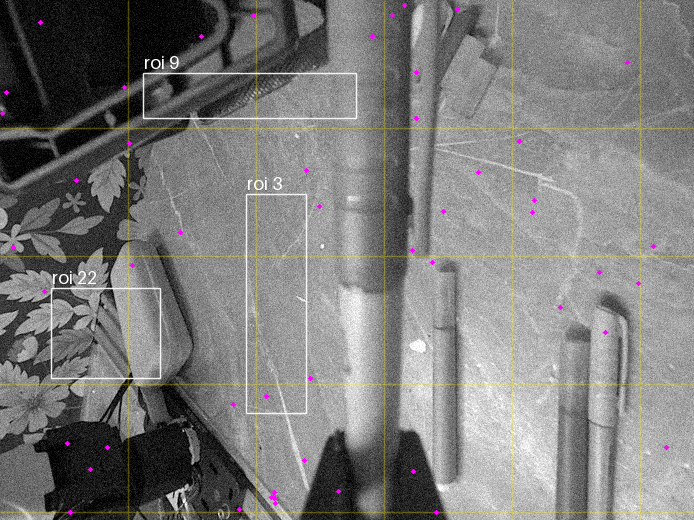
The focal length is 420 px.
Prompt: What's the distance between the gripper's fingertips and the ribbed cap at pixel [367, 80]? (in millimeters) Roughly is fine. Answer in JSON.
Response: {"result_mm": 76}

